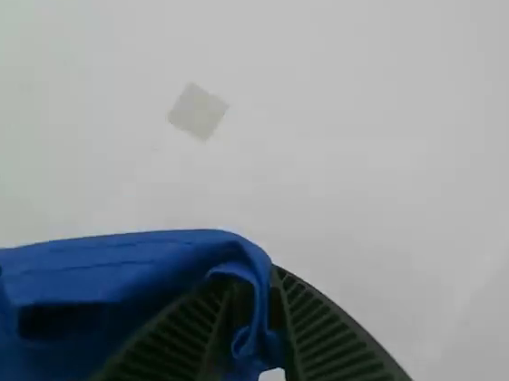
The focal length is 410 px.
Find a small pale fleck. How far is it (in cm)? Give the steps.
Position in the image: (197, 112)
Opposite edges: (177, 100), (218, 124)
Size in pixels = √((218 − 177)² + (124 − 100)²) = 48 px
True size ≈ 5.9 cm
Distance from the camera = focal length × true size / size in pixels = 410 × 5.9 / 48 = 50.4 cm
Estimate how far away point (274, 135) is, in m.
0.567
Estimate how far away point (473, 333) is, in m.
0.660
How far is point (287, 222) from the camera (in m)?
0.596
